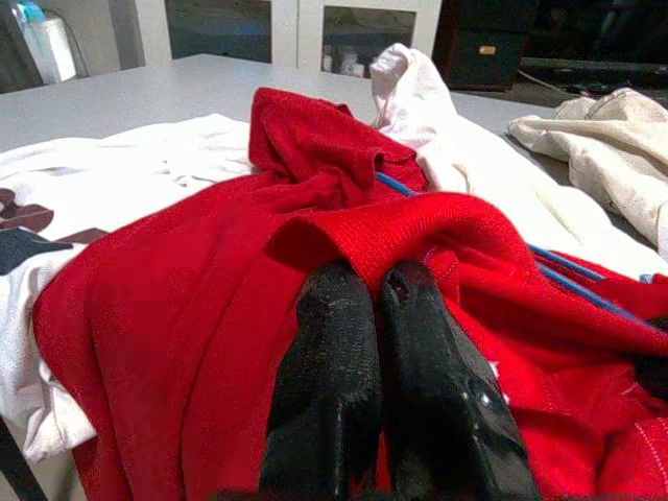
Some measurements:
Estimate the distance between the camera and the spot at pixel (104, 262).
about 9 inches
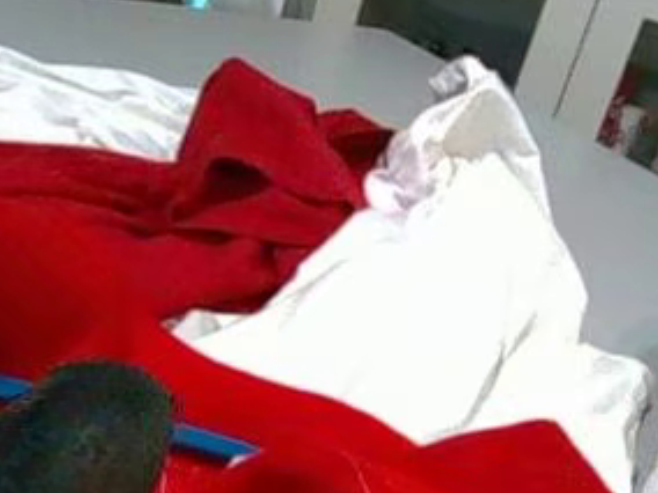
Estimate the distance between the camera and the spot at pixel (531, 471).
about 12 inches
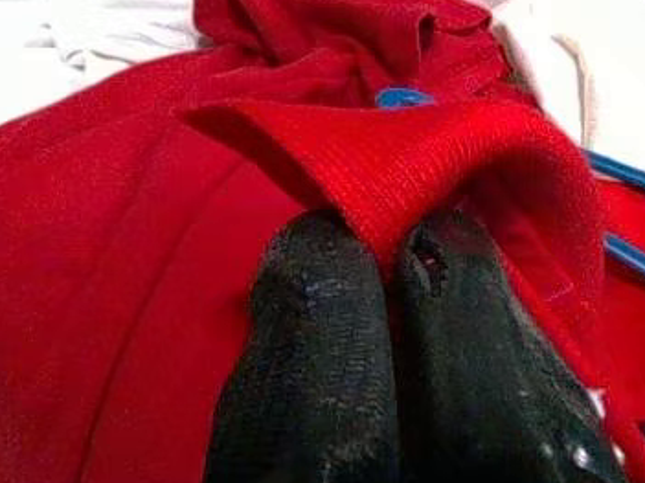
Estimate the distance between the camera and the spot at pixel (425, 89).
about 11 inches
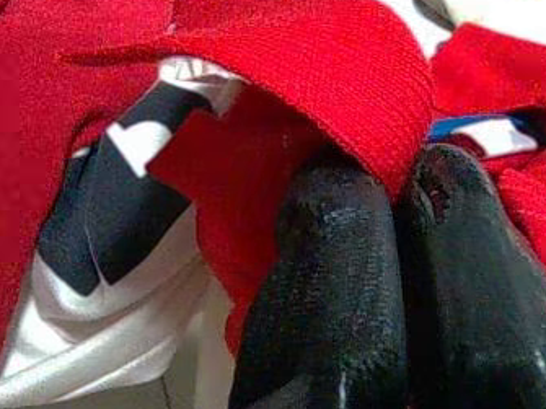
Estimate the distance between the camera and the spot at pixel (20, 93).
about 9 inches
